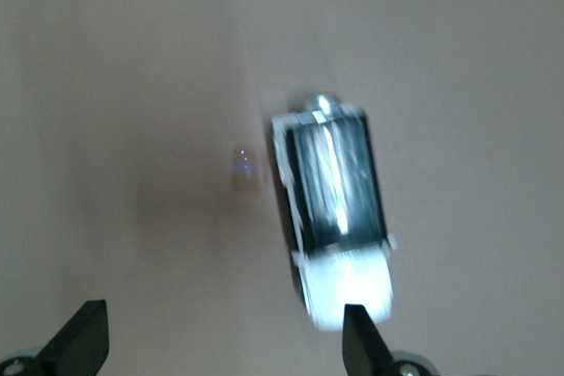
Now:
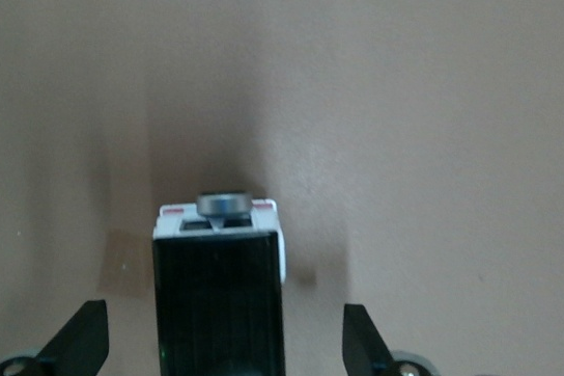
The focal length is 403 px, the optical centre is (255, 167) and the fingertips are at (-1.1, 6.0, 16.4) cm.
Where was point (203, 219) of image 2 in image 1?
[309, 114]
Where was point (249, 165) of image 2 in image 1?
[327, 84]
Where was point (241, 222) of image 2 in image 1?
[335, 111]
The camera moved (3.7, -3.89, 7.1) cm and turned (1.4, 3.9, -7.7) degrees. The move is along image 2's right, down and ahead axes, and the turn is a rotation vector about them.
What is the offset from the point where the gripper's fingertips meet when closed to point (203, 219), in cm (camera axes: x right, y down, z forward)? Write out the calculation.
Match in image 1: (309, 114)
Lens distortion: small
Without the rotation = (309, 114) rotated by (-1.4, -3.9, 7.7) degrees = (287, 130)
Disparity in y = 130 − 219 = -89 px
Pixels from centre = 130 − 167 = -37 px
Depth = (focal length × move down − pixels from centre × move ahead) / disparity = (403 × (-3.89) − (-37) × 7.1) / (-89) = (-1567.67 − (-262.7)) / (-89) = -1304.97 / (-89) = 14.7 cm
Right of the camera = (x − centre x) × depth / focal length = (203 − 255) × 14.7 / 403 = -1.9 cm
Down from the camera = (y − centre y) × depth / focal length = (219 − 167) × 14.7 / 403 = 1.9 cm
From the fingertips = (right, down, depth) − fingertips = (-1.9, 1.9, 14.7) − (-1.1, 6.0, 16.4) = (-0.8, -4.1, -1.7) cm
Between the fingers? no
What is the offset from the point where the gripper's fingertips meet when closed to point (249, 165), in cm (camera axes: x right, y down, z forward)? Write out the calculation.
Match in image 1: (327, 84)
Lens distortion: small
Without the rotation = (327, 84) rotated by (-1.4, -3.9, 7.7) degrees = (308, 103)
Disparity in y = 103 − 165 = -62 px
Pixels from centre = 103 − 167 = -64 px
Depth = (focal length × move down − pixels from centre × move ahead) / disparity = (403 × (-3.89) − (-64) × 7.1) / (-62) = (-1567.67 − (-454.4)) / (-62) = -1113.27 / (-62) = 18.0 cm
Right of the camera = (x − centre x) × depth / focal length = (249 − 255) × 18.0 / 403 = -0.3 cm
Down from the camera = (y − centre y) × depth / focal length = (165 − 167) × 18.0 / 403 = -0.1 cm
From the fingertips = (right, down, depth) − fingertips = (-0.3, -0.1, 18.0) − (-1.1, 6.0, 16.4) = (0.8, -6.1, 1.6) cm
Between the fingers? no
